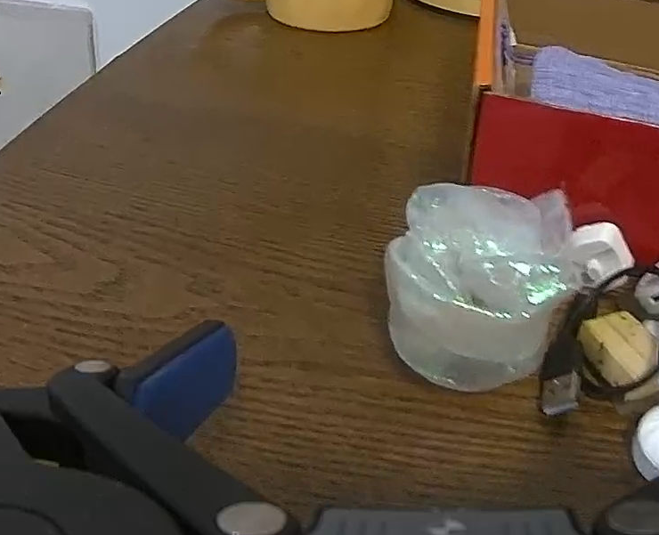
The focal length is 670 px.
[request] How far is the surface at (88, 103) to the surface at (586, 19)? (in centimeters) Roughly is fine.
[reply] Roughly 32 cm
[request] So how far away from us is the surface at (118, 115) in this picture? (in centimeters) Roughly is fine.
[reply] Roughly 34 cm
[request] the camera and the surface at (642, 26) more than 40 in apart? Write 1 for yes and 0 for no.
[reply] 0
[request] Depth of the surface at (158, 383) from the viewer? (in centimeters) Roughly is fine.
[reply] Roughly 11 cm
